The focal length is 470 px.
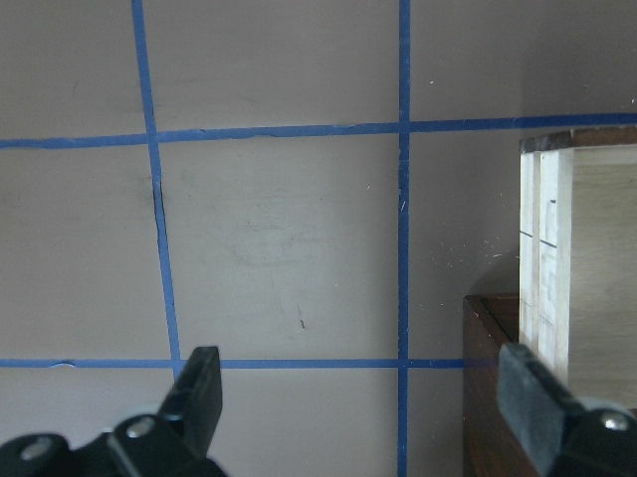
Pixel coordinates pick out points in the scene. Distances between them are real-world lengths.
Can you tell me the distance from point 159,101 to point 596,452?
0.434 m

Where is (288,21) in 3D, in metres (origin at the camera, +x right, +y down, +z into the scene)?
(-0.034, -0.191, 0.409)

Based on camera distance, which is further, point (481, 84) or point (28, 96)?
point (28, 96)

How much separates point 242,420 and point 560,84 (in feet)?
1.483

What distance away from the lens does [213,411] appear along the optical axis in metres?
0.135

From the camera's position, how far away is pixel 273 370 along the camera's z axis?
1.579 ft

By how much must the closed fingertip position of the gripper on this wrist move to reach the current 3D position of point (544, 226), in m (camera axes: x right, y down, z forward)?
(0.121, -0.045, 0.122)

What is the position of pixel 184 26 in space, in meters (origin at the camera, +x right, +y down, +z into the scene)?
(-0.127, -0.189, 0.415)

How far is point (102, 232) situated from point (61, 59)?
165mm

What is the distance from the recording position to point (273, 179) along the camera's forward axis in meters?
0.440

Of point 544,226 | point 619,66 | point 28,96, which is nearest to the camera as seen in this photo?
point 544,226

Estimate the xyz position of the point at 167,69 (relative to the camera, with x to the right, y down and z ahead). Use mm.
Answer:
(-145, -154, 424)

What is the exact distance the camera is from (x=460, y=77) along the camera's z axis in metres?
0.411

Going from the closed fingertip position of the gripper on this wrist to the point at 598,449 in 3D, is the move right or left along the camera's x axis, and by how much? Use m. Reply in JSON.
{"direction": "right", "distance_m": 0.040}

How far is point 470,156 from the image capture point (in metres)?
0.424

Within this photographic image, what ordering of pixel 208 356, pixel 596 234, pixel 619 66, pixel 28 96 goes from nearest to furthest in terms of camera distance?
pixel 208 356 → pixel 596 234 → pixel 619 66 → pixel 28 96

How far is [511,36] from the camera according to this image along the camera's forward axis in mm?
402

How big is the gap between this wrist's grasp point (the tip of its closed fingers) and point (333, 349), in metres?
0.321

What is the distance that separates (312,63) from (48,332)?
38.6 centimetres

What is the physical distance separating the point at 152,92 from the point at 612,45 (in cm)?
40.9

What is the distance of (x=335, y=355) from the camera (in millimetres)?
473

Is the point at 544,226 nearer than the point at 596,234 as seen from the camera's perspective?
Yes

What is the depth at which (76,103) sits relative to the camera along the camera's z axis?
436 mm

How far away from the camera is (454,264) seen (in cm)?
44.6

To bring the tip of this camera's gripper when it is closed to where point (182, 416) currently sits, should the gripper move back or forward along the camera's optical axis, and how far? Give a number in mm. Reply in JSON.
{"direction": "back", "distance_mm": 50}

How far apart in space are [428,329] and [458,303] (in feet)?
0.128

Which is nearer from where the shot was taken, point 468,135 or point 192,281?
point 468,135
